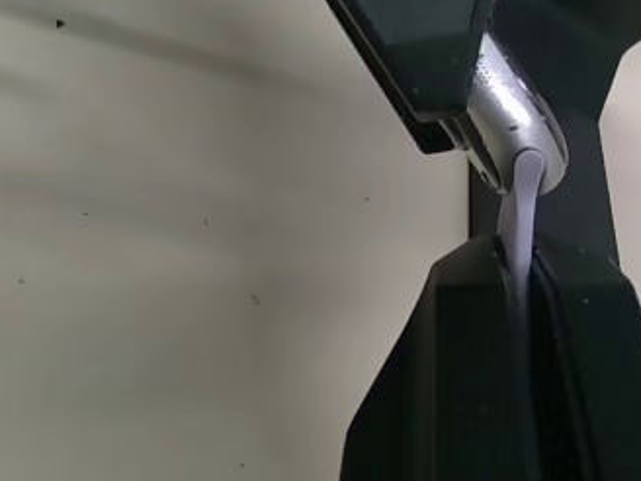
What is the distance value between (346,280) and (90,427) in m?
0.06

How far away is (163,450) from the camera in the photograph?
13.0 cm

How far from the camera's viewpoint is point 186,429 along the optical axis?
134 millimetres

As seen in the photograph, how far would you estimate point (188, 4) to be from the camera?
0.17 m

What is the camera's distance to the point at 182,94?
0.16 m

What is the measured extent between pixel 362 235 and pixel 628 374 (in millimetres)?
108

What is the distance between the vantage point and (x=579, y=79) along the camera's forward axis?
220 millimetres

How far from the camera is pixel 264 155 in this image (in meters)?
0.17

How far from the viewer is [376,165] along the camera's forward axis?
180 mm

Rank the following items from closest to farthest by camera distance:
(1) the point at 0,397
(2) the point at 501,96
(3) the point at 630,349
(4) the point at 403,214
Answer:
(3) the point at 630,349
(2) the point at 501,96
(1) the point at 0,397
(4) the point at 403,214

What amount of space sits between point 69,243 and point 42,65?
0.04 metres

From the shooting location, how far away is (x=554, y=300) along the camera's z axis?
72 millimetres

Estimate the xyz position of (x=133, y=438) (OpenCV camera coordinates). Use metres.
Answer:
(-0.029, 0.031, 0.129)

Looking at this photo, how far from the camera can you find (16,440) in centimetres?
12.1

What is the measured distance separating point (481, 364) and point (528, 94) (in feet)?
0.13

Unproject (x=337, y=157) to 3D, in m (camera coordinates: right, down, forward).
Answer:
(0.004, -0.019, 0.175)

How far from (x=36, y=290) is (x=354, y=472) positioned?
8.1 centimetres

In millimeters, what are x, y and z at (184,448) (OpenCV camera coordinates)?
(-21, 34, 132)

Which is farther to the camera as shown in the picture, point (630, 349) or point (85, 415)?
point (85, 415)

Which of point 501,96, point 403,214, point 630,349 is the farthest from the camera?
point 403,214

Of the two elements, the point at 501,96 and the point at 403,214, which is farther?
the point at 403,214

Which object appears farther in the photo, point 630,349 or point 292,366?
point 292,366

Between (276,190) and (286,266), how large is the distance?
0.02 m
